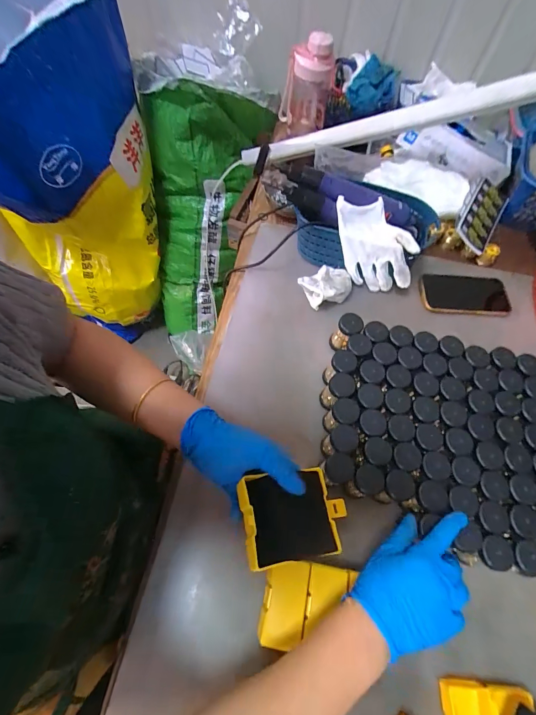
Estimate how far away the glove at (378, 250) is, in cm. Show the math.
Edge pixels: (380, 197), (380, 292)
Physical size across the view ~ 15.3 cm
Size in pixels = 292 - 197 = 95 px
Focal length ~ 340 px
Distance = focal length * physical size / size in pixels = 340 * 15.3 / 95 = 54.8 cm
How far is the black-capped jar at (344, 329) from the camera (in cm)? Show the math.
Edge pixels: (360, 317), (330, 347)
Physical size across the view ~ 6.4 cm
Size in pixels = sqrt((360 - 330)**2 + (347 - 317)**2) = 42 px
Distance = focal length * physical size / size in pixels = 340 * 6.4 / 42 = 51.8 cm
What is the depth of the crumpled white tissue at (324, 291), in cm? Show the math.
Edge pixels: (305, 297), (349, 275)
Physical size across the view ~ 8.1 cm
Size in pixels = sqrt((349 - 305)**2 + (297 - 275)**2) = 49 px
Distance = focal length * physical size / size in pixels = 340 * 8.1 / 49 = 56.2 cm
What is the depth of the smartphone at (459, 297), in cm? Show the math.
Edge pixels: (419, 293), (508, 297)
Physical size across the view ~ 15.6 cm
Size in pixels = sqrt((508 - 419)**2 + (297 - 293)**2) = 89 px
Distance = focal length * physical size / size in pixels = 340 * 15.6 / 89 = 59.6 cm
